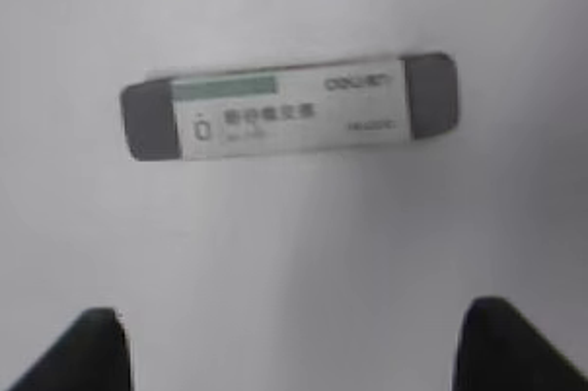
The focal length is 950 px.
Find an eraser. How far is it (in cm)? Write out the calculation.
Position in the image: (374, 100)
Endpoints: (125, 123), (458, 94)
Span in the image = sqrt((458 - 125)**2 + (123 - 94)**2) = 334 px
Real span ~ 6.3 cm
Depth = focal length * real span / span in the image = 950 * 6.3 / 334 = 17.9 cm
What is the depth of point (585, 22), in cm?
17.3
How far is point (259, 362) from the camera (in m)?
0.196
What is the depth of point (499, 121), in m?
0.179
